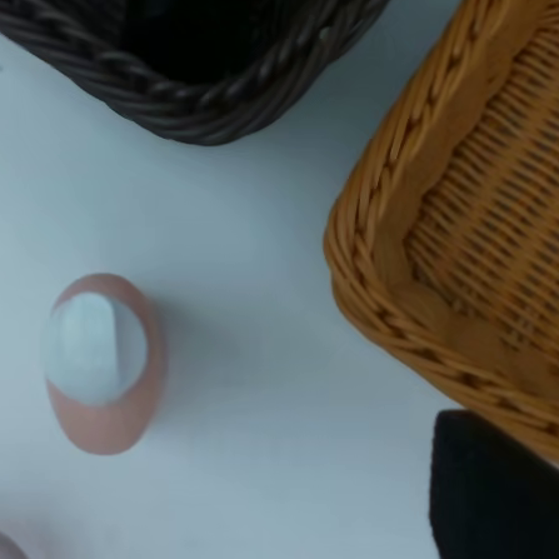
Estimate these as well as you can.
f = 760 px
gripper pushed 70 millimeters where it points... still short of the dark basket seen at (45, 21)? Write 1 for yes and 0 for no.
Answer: 1
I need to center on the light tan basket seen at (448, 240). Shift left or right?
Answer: right
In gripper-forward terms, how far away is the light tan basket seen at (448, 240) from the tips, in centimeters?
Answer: roughly 18.8 centimeters
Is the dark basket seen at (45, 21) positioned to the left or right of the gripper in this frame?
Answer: left
